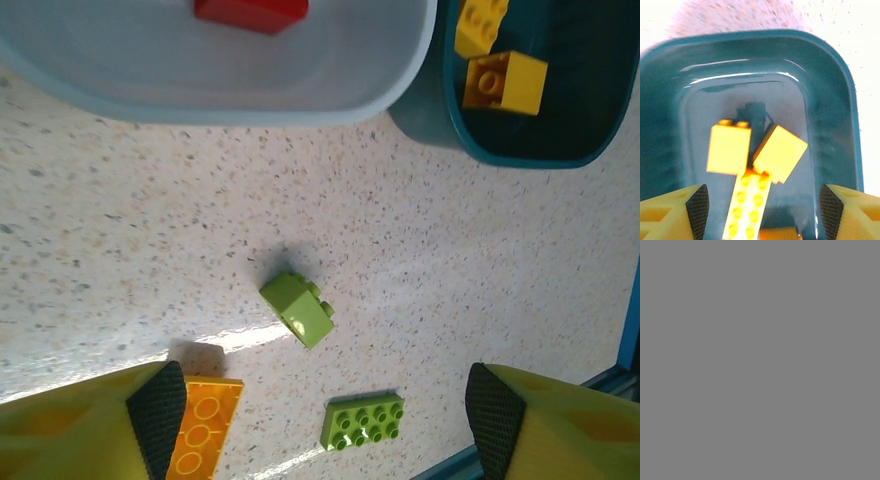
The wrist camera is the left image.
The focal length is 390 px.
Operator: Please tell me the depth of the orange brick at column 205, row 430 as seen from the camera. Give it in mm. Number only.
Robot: 204
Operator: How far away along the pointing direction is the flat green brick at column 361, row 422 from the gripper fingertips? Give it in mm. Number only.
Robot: 119
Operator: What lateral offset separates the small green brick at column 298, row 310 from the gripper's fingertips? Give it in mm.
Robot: left 14
